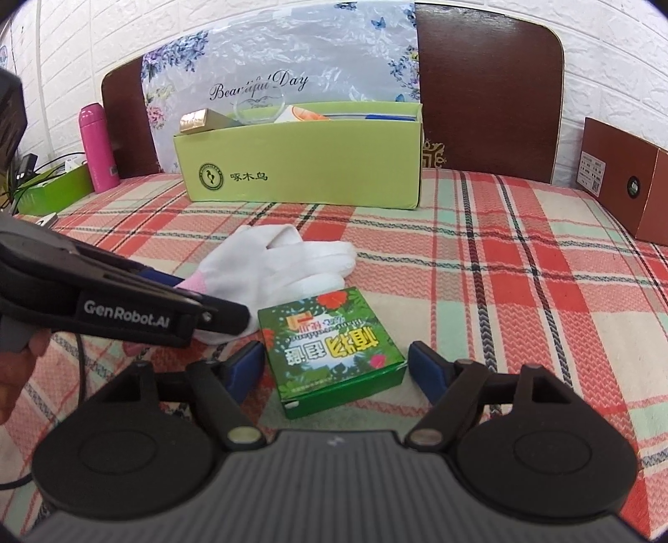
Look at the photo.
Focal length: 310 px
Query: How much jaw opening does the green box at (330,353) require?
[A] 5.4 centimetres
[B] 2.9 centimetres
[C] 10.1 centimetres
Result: A
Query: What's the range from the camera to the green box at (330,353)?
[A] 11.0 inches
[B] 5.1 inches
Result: B
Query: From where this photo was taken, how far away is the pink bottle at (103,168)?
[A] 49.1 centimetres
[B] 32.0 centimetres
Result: A
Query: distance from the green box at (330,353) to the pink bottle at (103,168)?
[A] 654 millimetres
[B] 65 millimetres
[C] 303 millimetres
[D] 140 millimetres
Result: A
